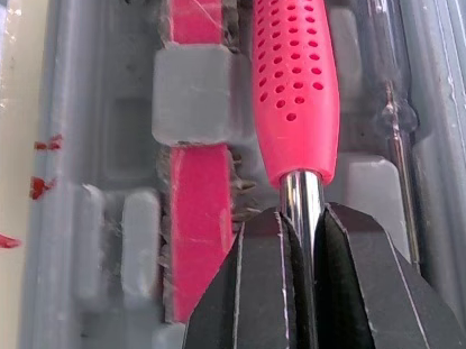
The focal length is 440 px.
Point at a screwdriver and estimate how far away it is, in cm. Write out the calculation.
Pixel: (295, 90)
Endpoints: (263, 159), (336, 157)
Size in the image = sqrt((336 - 263)^2 + (159 - 157)^2) = 73 px
True size ≈ 1.8 cm
Depth = focal length * true size / size in the image = 440 * 1.8 / 73 = 10.8 cm
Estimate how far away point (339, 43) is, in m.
0.14
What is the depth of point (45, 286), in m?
0.11
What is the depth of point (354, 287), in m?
0.07
